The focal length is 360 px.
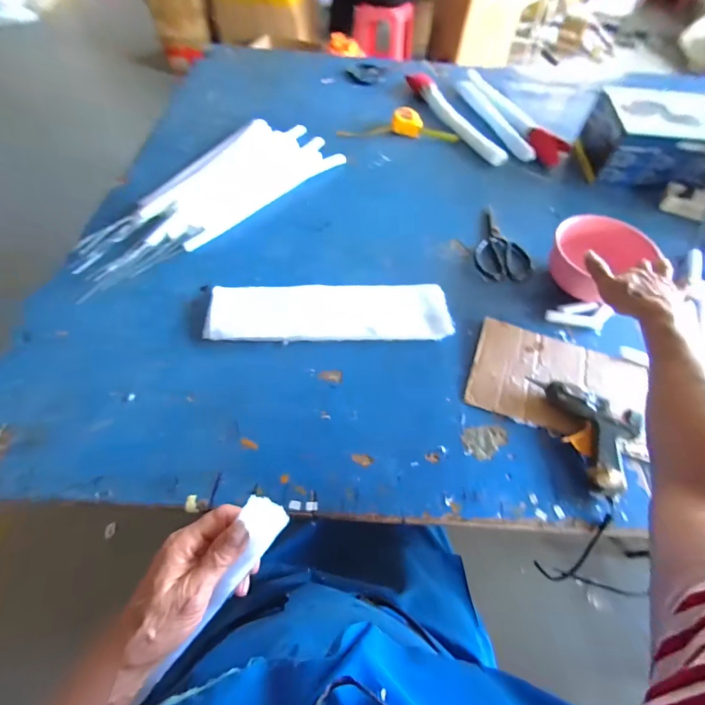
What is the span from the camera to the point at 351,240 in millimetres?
631

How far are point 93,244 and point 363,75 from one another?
0.783 m

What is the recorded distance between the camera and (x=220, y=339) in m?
0.512

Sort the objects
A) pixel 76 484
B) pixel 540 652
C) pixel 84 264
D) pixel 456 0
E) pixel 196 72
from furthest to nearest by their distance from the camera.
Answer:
pixel 456 0 → pixel 196 72 → pixel 540 652 → pixel 84 264 → pixel 76 484

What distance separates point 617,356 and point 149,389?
65.4 centimetres

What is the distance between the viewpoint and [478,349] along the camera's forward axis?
0.515 meters

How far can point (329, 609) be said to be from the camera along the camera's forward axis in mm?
350

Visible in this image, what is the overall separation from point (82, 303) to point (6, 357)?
116 mm

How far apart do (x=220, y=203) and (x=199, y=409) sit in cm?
39.0

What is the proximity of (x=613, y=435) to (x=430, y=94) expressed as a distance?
83.2cm

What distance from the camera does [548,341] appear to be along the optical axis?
524mm

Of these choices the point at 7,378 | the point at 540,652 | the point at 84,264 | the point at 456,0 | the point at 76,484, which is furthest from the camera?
the point at 456,0

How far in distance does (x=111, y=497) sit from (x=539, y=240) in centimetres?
73.7

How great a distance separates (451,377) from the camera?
0.492 metres

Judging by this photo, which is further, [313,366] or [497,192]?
[497,192]

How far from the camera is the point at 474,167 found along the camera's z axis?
0.759m

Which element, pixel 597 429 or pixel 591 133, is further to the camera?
pixel 591 133

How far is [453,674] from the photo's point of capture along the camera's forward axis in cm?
23.6

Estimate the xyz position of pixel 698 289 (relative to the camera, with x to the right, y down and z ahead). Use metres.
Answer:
(0.573, -0.104, 0.595)

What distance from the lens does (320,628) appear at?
30.8 centimetres

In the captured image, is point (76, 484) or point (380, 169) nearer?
point (76, 484)

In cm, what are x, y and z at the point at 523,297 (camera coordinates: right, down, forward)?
(27.6, -8.8, 58.2)

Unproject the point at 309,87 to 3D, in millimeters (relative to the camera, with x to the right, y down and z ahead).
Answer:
(-107, -667, 906)
